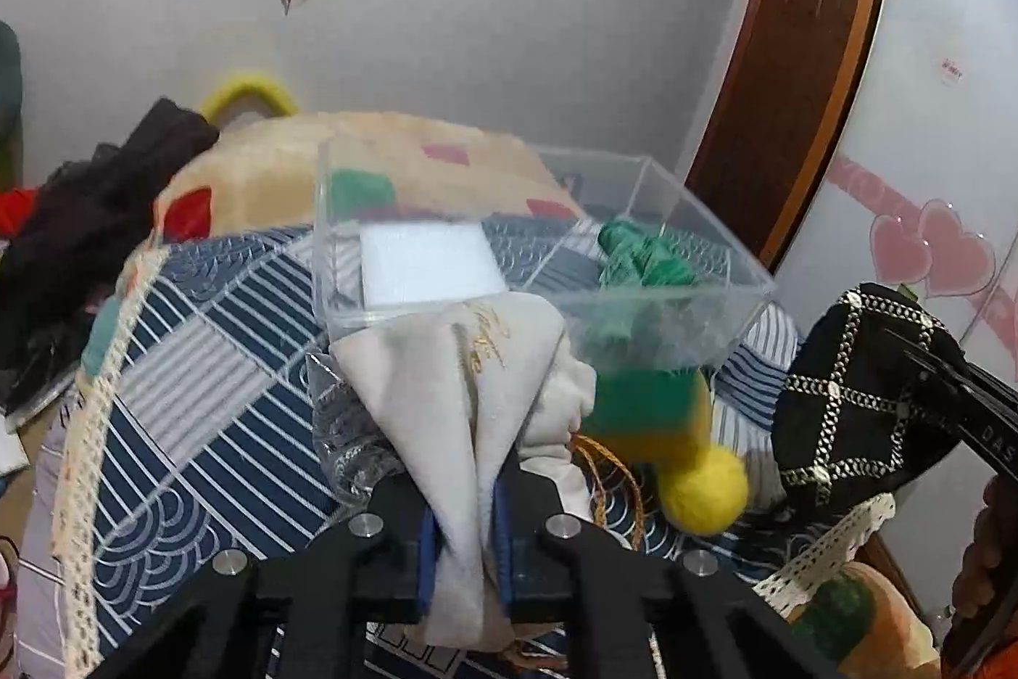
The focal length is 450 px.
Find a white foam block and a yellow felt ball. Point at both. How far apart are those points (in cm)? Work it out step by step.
White foam block: pixel (412, 263), depth ≈ 24.9 cm
Yellow felt ball: pixel (702, 495), depth ≈ 16.9 cm
Gap in the image plane ≈ 17.5 cm
Depth gap = 24.9 - 16.9 = 8.0 cm
Distance = sqrt(gap in the image plane^2 + depth gap^2) = sqrt(17.5^2 + 8.0^2) = 19.2 cm
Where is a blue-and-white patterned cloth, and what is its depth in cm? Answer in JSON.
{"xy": [210, 463], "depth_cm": 17.4}
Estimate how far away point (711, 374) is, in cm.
27.7
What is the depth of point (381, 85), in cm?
139.4
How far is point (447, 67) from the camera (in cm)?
143.4
